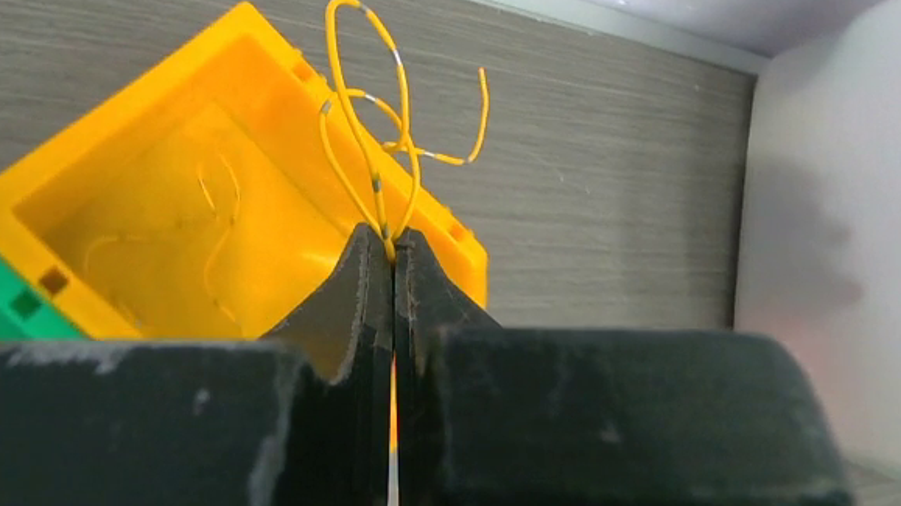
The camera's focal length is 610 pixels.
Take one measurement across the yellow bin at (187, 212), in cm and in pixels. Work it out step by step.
True span ≈ 11.3 cm
Edges: (57, 306), (317, 122)
Span in pixels = √((317 - 57)² + (306 - 122)²) = 319 px
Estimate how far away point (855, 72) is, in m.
0.380
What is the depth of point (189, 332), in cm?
26.4
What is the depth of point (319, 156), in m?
0.264
